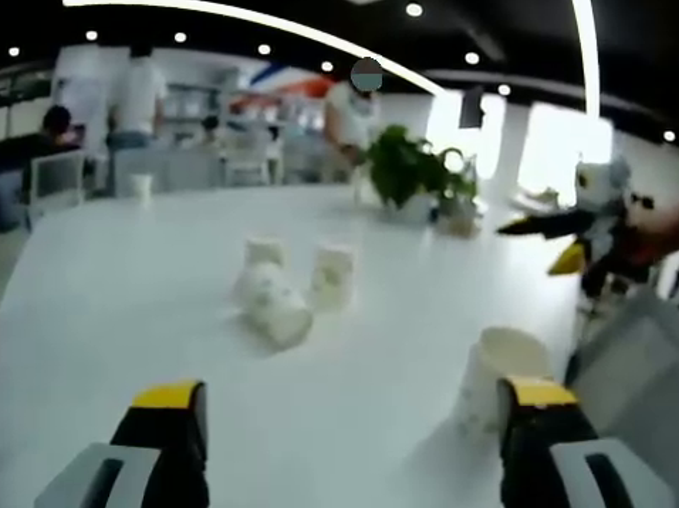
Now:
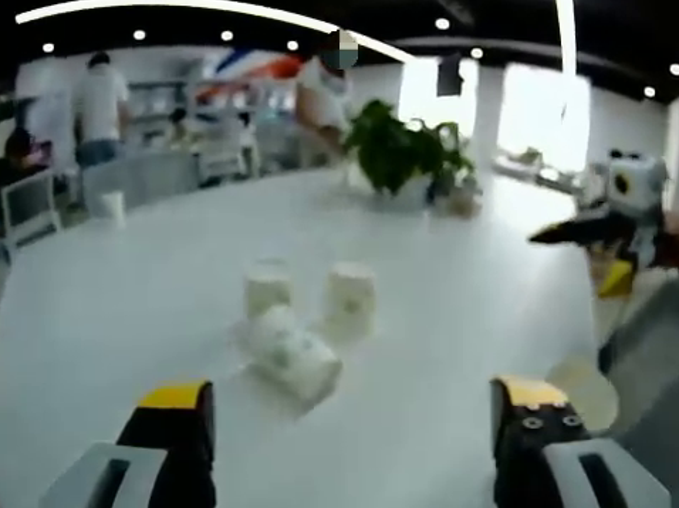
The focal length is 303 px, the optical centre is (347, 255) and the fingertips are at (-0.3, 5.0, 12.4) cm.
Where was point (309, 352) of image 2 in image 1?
[286, 298]
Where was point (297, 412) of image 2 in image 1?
[271, 350]
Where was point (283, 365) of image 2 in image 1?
[262, 305]
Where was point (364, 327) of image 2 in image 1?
[346, 299]
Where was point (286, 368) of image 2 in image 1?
[264, 307]
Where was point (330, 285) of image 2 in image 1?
[317, 259]
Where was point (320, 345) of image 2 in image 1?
[297, 295]
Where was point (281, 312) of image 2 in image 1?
[271, 268]
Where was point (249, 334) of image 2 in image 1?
[241, 287]
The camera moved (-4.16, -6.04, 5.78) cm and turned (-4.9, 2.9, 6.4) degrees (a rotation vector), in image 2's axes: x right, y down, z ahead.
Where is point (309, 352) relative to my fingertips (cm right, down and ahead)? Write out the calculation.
In image 1: (286, 298)
Lens distortion: small
Without the rotation = (286, 298) rotated by (4.9, -2.9, -6.4) degrees = (274, 280)
Parallax in y = 280 - 352 = -72 px
Pixels from centre = 280 - 255 = 25 px
Depth = (focal length * move down - pixels from centre * move ahead) / parallax = (303 * (-6.04) - 25 * 5.78) / (-72) = (-1830.12 - 144.5) / (-72) = -1974.62 / (-72) = 27.4 cm
Right of the camera: about -3.6 cm
Down from the camera: about 9.2 cm
From the fingertips = (right, down, depth) - fingertips = (-3.6, 9.2, 27.4) - (-0.3, 5.0, 12.4) = (-3.3, 4.2, 15.0) cm
Would the fingertips close on that exact spot? no
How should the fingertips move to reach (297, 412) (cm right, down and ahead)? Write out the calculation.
In image 1: (271, 350)
Lens distortion: too large to triangulate
Depth: about 26.0 cm
Right of the camera: about -4.8 cm
Down from the camera: about 15.1 cm
From the fingertips = (right, down, depth) - fingertips = (-4.8, 15.1, 26.0) - (-0.3, 5.0, 12.4) = (-4.5, 10.1, 13.6) cm
Would the fingertips close on that exact spot? no
